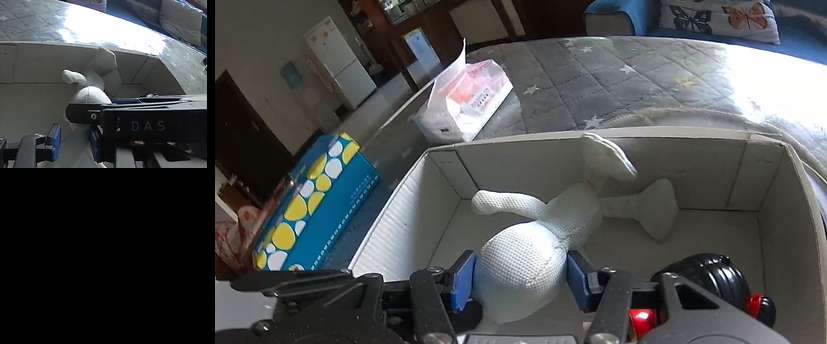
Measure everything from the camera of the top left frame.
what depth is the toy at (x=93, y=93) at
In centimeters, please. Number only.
17.9
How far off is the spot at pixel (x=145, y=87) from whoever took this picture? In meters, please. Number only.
0.338
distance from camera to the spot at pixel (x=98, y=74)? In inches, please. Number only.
10.0
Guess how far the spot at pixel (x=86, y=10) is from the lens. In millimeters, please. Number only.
508
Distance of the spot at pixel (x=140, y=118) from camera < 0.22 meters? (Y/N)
Y
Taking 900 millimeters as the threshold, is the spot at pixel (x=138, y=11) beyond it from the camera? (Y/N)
Y
